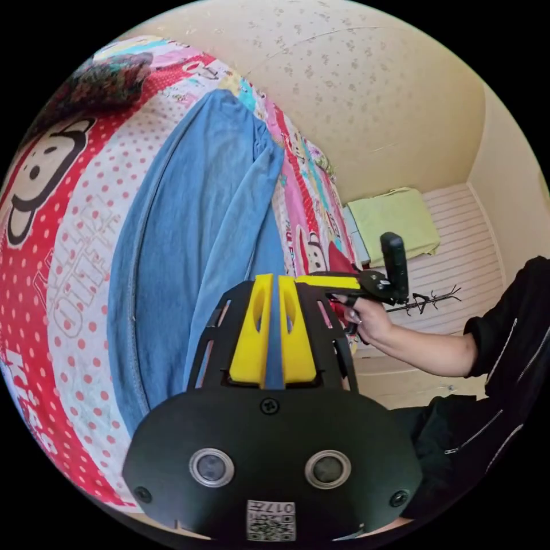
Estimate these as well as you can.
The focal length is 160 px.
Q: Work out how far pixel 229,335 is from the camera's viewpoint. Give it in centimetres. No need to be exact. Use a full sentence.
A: The distance from the camera to pixel 229,335 is 8 centimetres.
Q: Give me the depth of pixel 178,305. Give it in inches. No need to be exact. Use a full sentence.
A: In this image, the depth of pixel 178,305 is roughly 6 inches.
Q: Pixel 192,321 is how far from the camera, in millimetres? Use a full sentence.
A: Pixel 192,321 lies at roughly 148 millimetres from the camera.
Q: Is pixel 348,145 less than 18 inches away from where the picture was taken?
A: No
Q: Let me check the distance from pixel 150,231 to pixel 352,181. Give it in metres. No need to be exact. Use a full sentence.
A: The straight-line distance between pixel 150,231 and pixel 352,181 is 1.98 metres.
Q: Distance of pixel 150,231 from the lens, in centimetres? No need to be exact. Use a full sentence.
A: Pixel 150,231 is at a depth of 12 centimetres.
